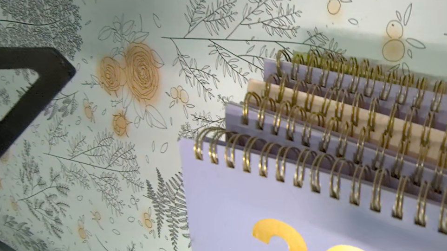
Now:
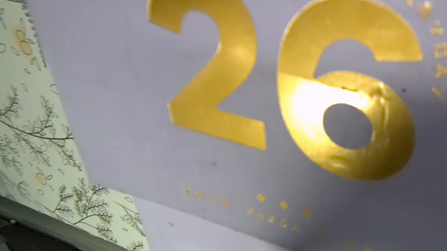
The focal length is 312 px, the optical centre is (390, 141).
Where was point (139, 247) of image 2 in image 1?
out of view
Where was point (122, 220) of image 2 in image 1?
out of view
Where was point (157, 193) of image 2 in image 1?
out of view
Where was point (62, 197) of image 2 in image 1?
out of view
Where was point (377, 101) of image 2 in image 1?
out of view
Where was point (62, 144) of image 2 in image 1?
out of view
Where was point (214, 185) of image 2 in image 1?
out of view
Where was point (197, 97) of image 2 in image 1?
out of view
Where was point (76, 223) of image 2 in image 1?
out of view
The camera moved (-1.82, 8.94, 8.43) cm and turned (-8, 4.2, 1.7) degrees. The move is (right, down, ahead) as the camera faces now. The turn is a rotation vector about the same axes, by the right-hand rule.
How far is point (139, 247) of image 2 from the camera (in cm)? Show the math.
In image 1: out of view, so can't triangulate
Depth: about 21.6 cm
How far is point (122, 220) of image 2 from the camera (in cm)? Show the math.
In image 1: out of view, so can't triangulate
Depth: about 21.2 cm
